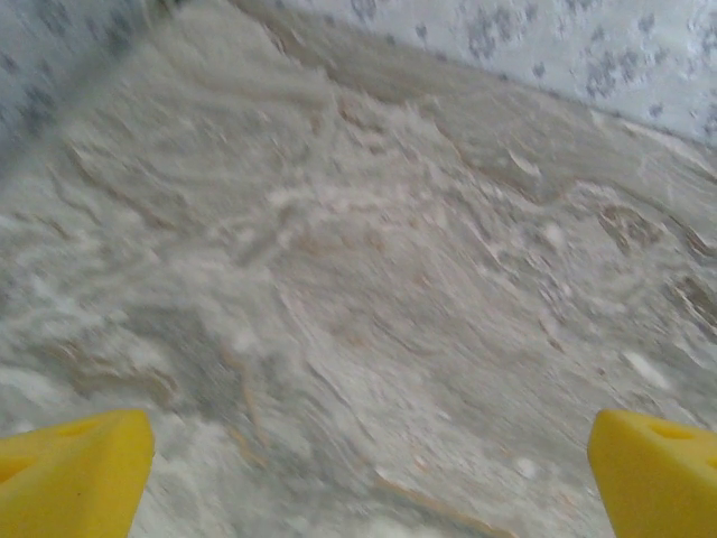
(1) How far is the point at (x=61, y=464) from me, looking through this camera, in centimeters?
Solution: ~6.7 centimeters
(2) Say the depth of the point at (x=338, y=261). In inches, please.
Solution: ~11.6 inches
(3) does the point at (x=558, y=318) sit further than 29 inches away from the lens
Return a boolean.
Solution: False
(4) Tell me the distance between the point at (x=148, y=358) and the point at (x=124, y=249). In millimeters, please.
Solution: ~75 millimeters
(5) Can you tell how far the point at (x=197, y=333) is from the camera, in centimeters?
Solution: ~25.7 centimeters
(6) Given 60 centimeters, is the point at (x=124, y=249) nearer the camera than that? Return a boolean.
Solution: True
